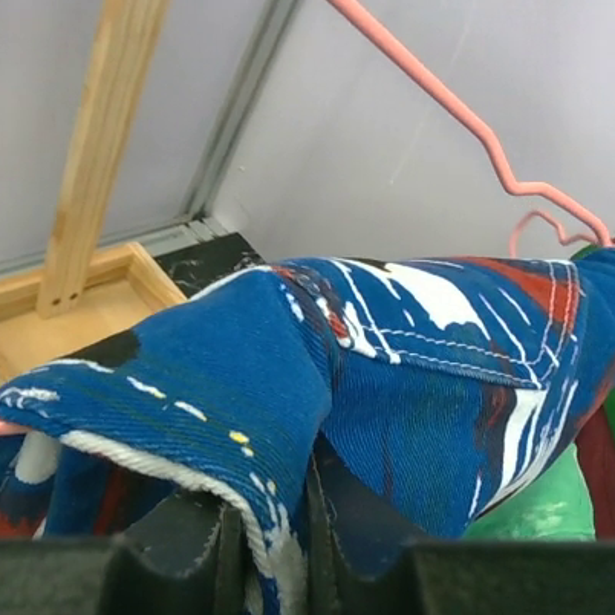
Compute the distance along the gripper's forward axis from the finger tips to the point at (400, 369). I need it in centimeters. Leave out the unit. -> 1.0
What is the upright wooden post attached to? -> The post is fixed to the edge of a shallow wooden tray-like base.
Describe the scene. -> A dark gripper is at the bottom of the view, up against a piece of blue denim splashed with white, red and black. Behind it are a pale wooden frame or tray with an upright post, pink hanger-like rods and some green fabric. The background is plain grey panels with a metal strip in the corner.
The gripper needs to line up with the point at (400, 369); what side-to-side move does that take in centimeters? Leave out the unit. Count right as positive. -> 3.0
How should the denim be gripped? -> Pinch a thick fold of the fabric firmly and lift slowly so it doesn't slip out or snag on anything nearby.
